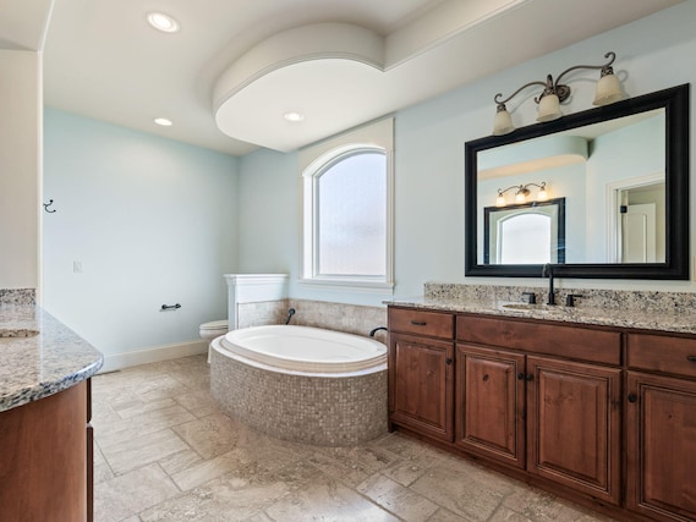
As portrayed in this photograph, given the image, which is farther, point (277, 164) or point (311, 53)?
point (277, 164)

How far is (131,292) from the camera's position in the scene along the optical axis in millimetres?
3871

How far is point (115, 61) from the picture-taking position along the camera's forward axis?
254 centimetres

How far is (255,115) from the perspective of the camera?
2.95 meters

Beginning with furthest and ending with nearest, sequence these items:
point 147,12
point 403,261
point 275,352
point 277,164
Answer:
point 277,164 → point 275,352 → point 403,261 → point 147,12

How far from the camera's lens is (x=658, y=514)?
1363mm

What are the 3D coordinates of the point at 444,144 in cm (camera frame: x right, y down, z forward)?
(72, -87, 257)

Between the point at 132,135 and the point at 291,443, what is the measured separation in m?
3.60

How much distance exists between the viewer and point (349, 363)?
228 cm

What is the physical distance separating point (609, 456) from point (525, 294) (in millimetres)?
925

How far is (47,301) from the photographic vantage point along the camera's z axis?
11.2ft

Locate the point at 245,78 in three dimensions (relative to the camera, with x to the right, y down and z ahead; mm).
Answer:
(-712, -1269, 2438)

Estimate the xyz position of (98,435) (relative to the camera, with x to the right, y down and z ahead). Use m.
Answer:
(-1.65, 1.16, 2.34)

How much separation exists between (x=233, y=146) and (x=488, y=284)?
3.44m

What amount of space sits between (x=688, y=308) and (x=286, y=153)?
3.63 m

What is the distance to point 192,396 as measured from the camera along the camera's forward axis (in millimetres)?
2971

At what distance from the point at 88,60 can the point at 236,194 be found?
229 cm

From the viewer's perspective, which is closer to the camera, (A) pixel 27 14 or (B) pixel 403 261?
(A) pixel 27 14

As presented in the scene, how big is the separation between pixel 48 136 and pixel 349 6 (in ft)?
10.2

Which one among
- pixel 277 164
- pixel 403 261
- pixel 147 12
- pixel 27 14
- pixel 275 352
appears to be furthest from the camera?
pixel 277 164

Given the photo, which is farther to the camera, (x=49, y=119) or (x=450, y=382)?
(x=49, y=119)

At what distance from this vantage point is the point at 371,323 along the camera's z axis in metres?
3.07

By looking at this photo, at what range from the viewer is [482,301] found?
2293mm
